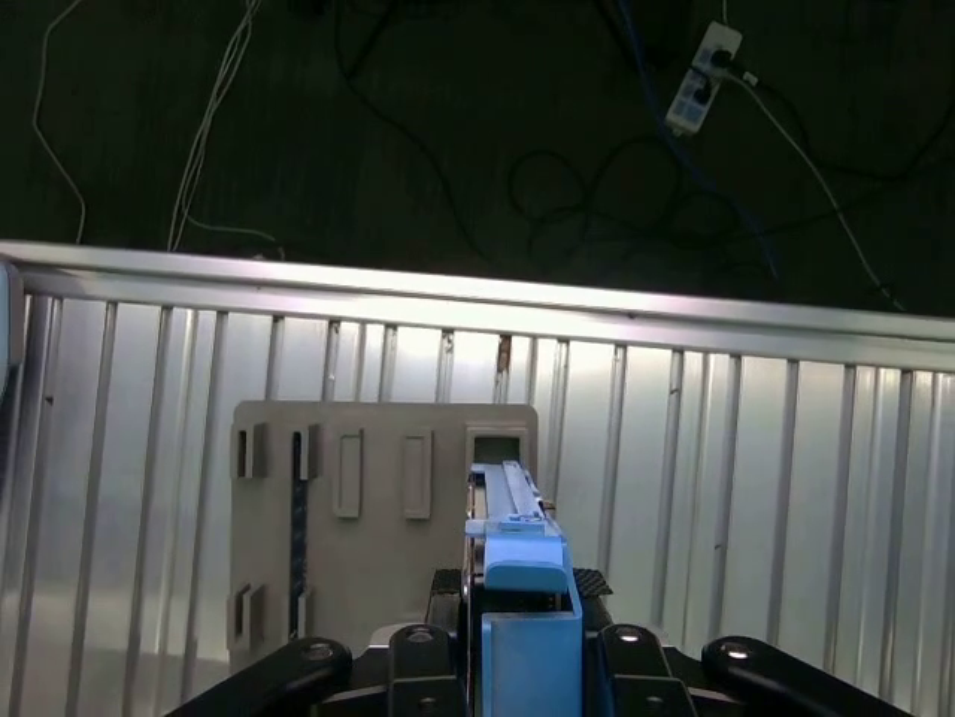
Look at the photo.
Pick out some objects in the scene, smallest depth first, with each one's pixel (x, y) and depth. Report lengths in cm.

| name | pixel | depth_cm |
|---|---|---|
| gray plastic plate | [343, 516] | 39.1 |
| white power strip | [688, 111] | 123.5 |
| black cable | [866, 197] | 124.5 |
| blue cable | [751, 223] | 124.6 |
| black cable | [927, 144] | 124.9 |
| black cable | [594, 227] | 125.2 |
| black cable | [612, 27] | 125.7 |
| black cable | [360, 59] | 127.5 |

